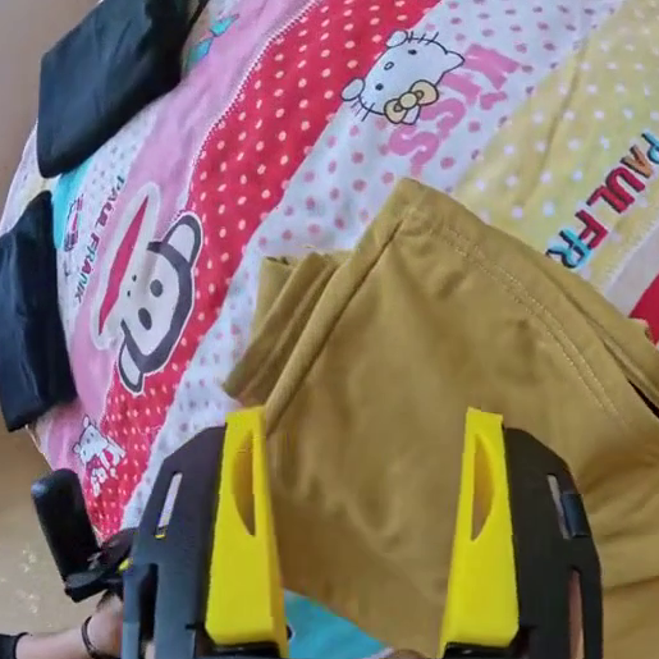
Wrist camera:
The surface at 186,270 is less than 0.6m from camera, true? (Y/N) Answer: Y
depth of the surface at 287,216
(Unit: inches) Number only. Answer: 9.3
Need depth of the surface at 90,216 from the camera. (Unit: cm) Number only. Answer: 34.2
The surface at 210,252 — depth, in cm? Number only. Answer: 26.4
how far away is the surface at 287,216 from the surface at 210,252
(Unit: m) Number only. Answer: 0.068
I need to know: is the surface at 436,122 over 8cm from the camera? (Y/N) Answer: Y
